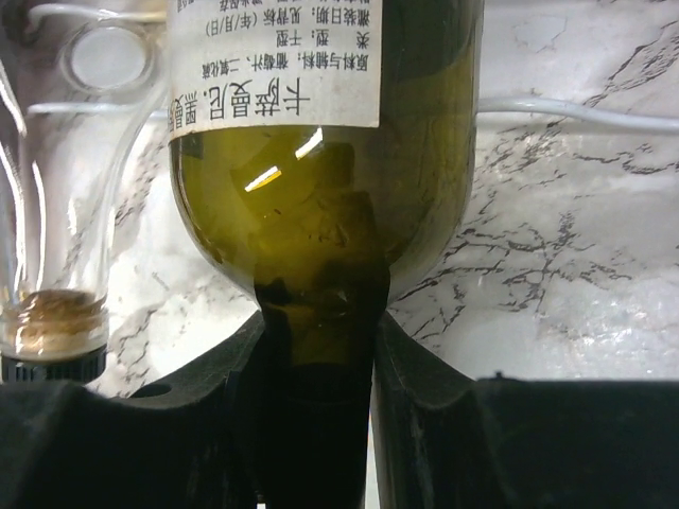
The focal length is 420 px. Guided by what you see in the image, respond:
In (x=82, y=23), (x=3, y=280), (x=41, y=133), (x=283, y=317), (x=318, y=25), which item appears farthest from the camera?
(x=41, y=133)

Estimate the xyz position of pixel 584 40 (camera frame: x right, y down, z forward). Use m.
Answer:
(0.077, -0.069, 0.131)

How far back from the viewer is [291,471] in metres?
0.10

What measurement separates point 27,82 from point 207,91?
0.536ft

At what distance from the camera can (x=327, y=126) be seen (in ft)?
0.24

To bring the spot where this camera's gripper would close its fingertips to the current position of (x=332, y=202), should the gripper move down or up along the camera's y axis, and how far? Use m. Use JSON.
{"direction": "up", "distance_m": 0.030}

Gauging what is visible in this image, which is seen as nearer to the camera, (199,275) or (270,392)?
(270,392)

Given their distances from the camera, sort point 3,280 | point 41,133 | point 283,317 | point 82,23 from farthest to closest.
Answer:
point 41,133 → point 82,23 → point 3,280 → point 283,317

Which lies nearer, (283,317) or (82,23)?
(283,317)

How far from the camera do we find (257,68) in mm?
72

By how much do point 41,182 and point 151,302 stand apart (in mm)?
85

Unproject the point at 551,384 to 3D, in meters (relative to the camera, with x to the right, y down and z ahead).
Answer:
(0.017, 0.010, 0.034)

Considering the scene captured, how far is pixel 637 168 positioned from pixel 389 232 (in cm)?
10.0

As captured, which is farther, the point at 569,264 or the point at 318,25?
the point at 569,264

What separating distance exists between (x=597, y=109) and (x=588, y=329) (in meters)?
0.07

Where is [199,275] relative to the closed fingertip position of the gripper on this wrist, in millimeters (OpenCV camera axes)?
(-57, -12, 35)

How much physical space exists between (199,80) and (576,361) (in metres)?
0.14

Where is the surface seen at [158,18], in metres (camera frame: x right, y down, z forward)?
(-0.073, -0.095, 0.163)

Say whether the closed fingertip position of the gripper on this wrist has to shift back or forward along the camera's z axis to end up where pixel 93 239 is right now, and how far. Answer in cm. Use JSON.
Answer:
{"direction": "forward", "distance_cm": 5.0}

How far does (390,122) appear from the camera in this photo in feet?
0.25

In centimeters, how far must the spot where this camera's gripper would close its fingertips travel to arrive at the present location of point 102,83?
13.0

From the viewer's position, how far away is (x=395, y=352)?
9.5cm

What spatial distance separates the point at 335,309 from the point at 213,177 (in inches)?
1.46

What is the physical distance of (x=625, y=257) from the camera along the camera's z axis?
13.5 cm

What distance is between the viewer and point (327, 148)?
7.6 cm

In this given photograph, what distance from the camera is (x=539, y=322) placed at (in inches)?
5.72

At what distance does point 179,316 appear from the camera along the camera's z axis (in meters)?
0.19
